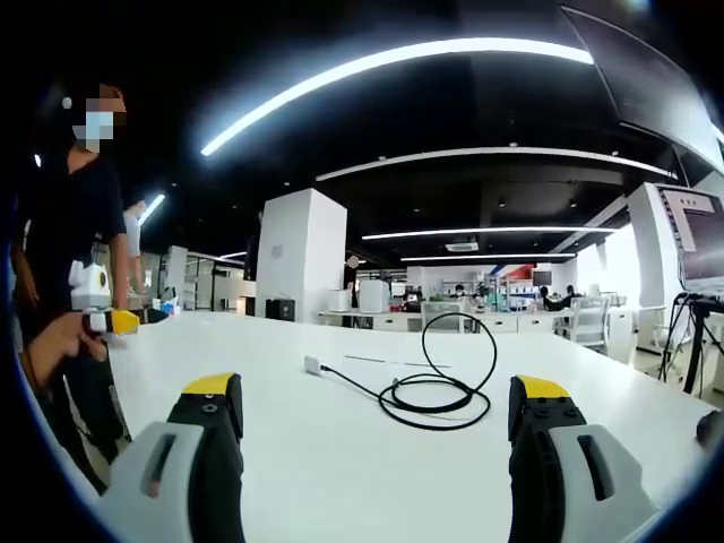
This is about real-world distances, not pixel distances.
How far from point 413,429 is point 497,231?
19.577 feet

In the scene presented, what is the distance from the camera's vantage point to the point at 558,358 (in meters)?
0.482

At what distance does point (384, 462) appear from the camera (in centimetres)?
18.9

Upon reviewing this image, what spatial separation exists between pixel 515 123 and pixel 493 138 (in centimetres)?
40.1

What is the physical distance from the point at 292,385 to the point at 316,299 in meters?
3.193

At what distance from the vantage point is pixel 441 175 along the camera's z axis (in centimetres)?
350.5

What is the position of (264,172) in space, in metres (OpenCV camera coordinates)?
(-1.698, -1.638, 3.184)

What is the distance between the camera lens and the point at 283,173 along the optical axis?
3.288 meters

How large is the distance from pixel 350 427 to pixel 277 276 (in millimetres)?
3527

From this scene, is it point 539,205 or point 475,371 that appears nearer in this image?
point 475,371

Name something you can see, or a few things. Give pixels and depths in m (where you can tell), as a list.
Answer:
- small white charger adapter (311, 365): 0.484 m
- Type-C cable (436, 423)

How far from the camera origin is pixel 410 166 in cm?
334.9

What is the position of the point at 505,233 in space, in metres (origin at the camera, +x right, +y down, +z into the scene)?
(3.306, -1.100, 5.258)

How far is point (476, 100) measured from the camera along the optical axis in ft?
6.336

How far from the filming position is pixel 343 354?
690mm

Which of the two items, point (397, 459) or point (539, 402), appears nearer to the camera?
point (539, 402)

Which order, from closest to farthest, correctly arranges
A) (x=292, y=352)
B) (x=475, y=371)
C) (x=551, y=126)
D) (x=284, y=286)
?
1. (x=475, y=371)
2. (x=292, y=352)
3. (x=551, y=126)
4. (x=284, y=286)

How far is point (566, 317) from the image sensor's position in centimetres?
218.4
